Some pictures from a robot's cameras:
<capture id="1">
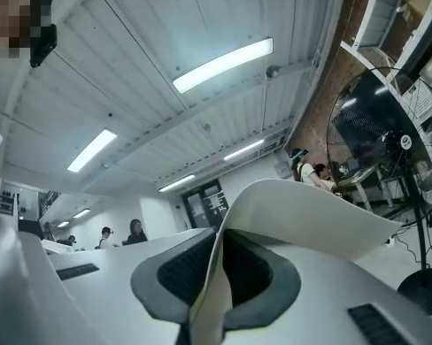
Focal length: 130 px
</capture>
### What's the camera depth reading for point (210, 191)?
4.72 m

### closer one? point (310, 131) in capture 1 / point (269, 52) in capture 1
Point (269, 52) in capture 1

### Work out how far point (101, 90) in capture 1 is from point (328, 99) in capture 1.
3.74 m

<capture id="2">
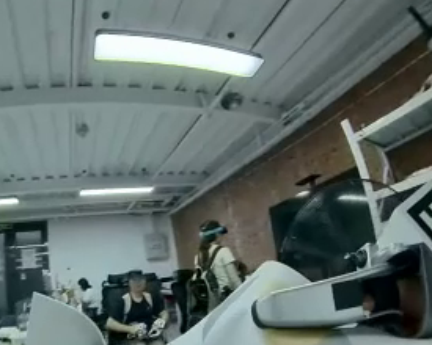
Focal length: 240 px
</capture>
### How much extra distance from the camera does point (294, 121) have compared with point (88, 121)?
0.60 m

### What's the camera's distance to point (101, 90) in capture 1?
1.20 m

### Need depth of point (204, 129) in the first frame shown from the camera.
2.80 m

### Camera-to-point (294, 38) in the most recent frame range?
2.30 m

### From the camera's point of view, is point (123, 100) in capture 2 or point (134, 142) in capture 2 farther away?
Point (134, 142) in capture 2

